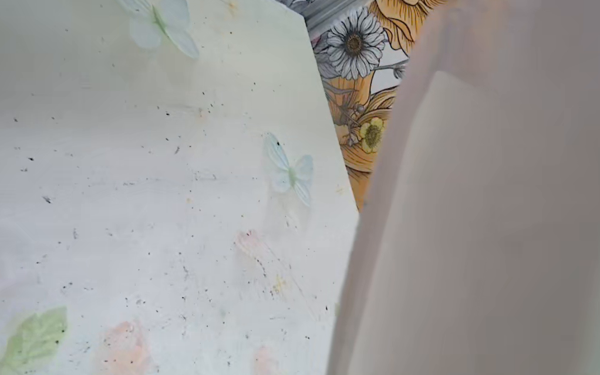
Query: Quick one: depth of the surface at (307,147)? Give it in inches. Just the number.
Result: 25.0
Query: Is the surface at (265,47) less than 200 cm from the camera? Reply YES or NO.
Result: YES
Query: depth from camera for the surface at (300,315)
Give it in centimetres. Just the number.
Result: 50.0
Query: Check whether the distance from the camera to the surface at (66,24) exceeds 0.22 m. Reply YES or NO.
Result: YES
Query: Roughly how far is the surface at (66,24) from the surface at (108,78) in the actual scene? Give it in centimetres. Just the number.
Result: 5.1
